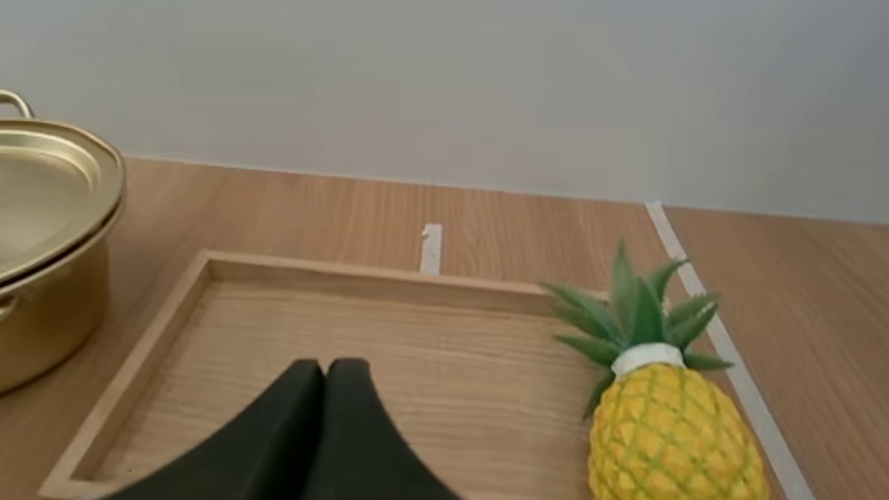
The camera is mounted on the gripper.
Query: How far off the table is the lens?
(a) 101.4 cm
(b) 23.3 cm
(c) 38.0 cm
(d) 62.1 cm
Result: (b) 23.3 cm
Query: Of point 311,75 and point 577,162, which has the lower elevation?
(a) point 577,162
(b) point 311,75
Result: (a) point 577,162
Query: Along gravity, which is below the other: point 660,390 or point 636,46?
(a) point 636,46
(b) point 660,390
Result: (b) point 660,390
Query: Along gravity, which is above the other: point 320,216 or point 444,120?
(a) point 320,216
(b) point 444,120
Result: (b) point 444,120
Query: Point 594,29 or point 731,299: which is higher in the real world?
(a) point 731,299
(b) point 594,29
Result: (b) point 594,29
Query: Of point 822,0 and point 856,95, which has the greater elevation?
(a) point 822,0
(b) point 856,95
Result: (a) point 822,0
